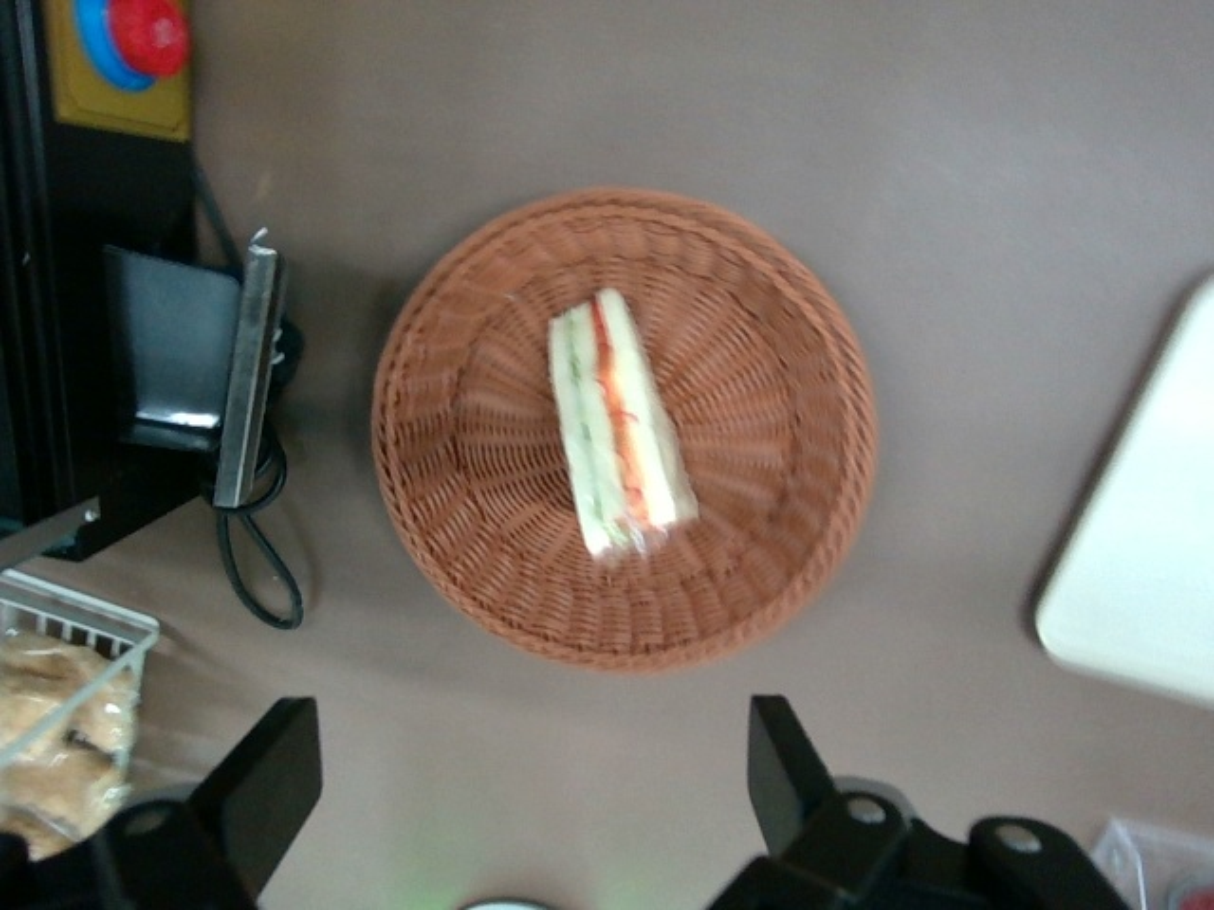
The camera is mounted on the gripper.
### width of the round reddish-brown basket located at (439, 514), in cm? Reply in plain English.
The round reddish-brown basket located at (439, 514) measures 29.2 cm across.

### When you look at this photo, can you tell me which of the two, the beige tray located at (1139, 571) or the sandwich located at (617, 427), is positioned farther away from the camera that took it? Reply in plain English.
In terms of distance to the camera, between the beige tray located at (1139, 571) and the sandwich located at (617, 427) the larger belongs to the beige tray.

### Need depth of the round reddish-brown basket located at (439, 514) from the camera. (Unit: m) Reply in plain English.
From the lens, the round reddish-brown basket located at (439, 514) is about 0.480 m away.

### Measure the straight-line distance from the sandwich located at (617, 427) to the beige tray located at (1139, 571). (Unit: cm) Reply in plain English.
From the sandwich located at (617, 427) to the beige tray located at (1139, 571) it is 36.2 cm.

